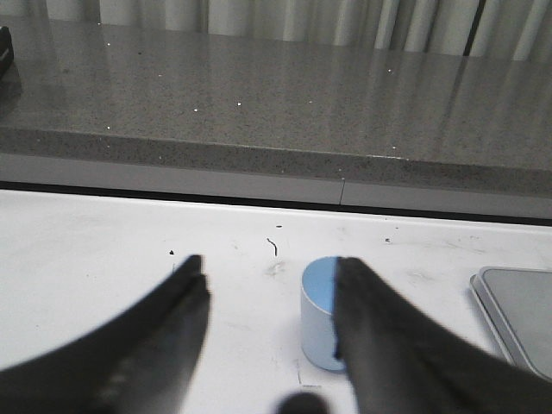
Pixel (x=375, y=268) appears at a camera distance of 51.8 cm.
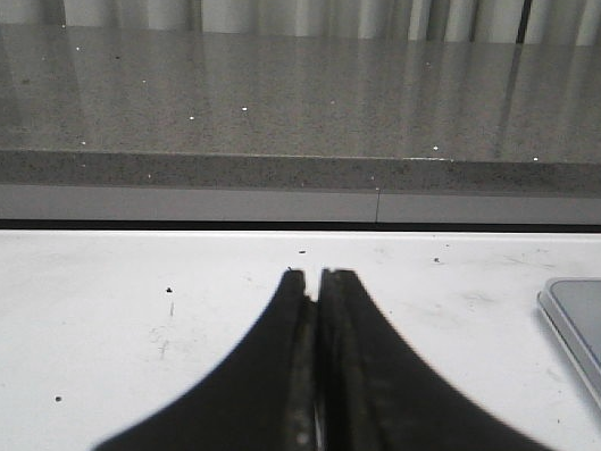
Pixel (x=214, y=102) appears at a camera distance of 75.4 cm.
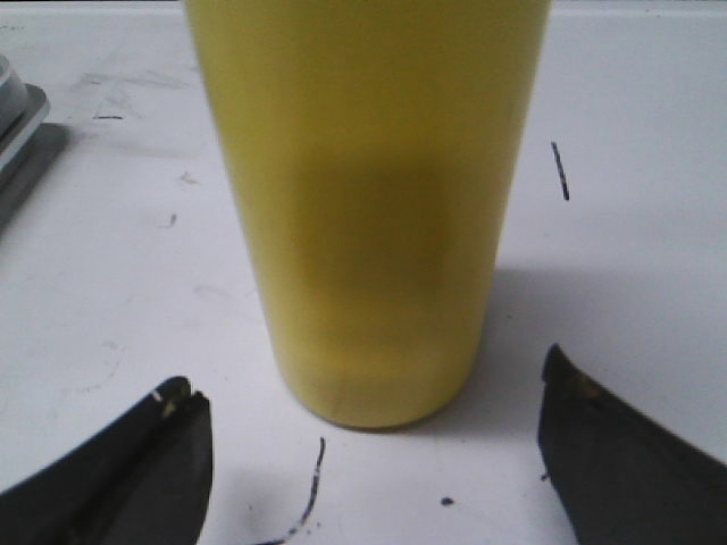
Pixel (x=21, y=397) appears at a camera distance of 16.9 cm.
